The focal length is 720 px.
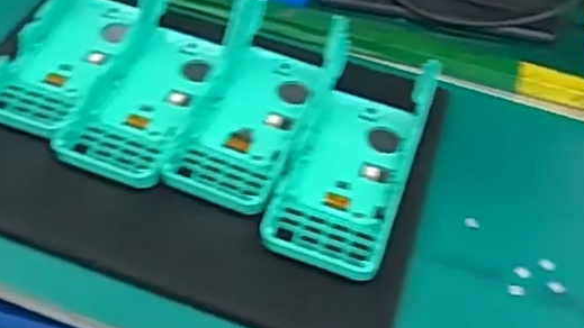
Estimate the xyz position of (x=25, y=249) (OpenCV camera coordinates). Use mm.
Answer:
(-189, 60, 510)

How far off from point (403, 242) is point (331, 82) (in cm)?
13.1

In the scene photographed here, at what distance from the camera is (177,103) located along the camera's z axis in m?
0.528

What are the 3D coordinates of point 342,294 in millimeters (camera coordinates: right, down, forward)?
(31, 81, 460)

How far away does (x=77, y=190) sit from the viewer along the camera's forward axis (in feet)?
1.619

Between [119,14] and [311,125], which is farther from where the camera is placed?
[119,14]

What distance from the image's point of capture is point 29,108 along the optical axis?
20.11 inches

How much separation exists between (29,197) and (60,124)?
0.055m

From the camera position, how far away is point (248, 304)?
476mm

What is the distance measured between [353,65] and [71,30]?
22.6cm

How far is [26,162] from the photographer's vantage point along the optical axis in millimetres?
487

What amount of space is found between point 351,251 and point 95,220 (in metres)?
0.177

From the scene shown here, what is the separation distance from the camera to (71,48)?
54.9cm

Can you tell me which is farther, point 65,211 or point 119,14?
point 119,14

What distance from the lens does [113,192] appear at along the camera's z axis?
491mm

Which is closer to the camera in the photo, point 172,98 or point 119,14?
point 172,98

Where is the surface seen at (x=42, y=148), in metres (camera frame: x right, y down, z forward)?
(-0.171, -0.011, 0.486)

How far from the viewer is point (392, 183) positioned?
0.494m

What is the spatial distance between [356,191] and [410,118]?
0.078 m

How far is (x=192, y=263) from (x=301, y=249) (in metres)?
0.078

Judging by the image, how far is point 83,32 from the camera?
565 millimetres
